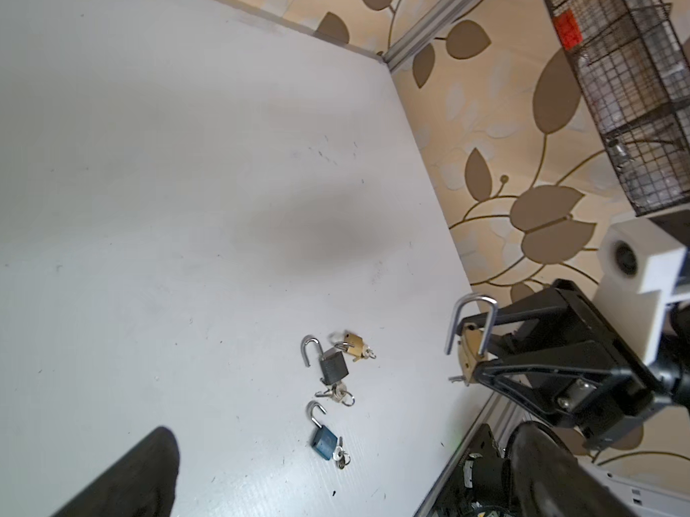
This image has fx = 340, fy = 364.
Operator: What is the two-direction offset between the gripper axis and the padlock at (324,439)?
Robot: left by 0.023 m, down by 0.248 m
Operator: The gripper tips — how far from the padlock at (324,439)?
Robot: roughly 0.310 m
